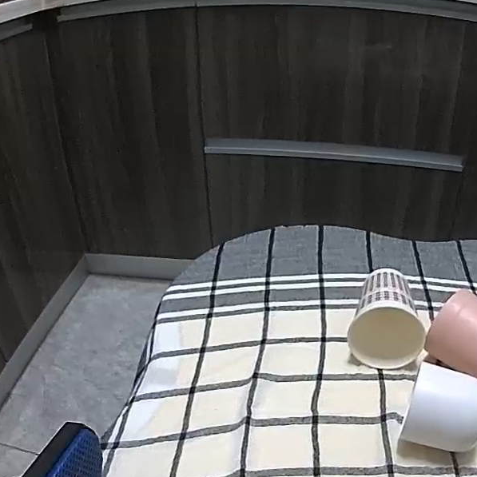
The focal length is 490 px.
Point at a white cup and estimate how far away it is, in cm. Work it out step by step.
Pixel: (448, 407)
Edge pixels: (437, 448), (459, 372)
Apparent size = √((459 - 437)² + (448 - 372)²) = 79 px
True size ≈ 6.3 cm
Depth = focal length × true size / apparent size = 490 × 6.3 / 79 = 39.1 cm
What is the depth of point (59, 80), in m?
1.005
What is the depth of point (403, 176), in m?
1.085
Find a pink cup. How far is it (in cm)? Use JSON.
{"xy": [470, 338], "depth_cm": 43.2}
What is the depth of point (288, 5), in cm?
87.6
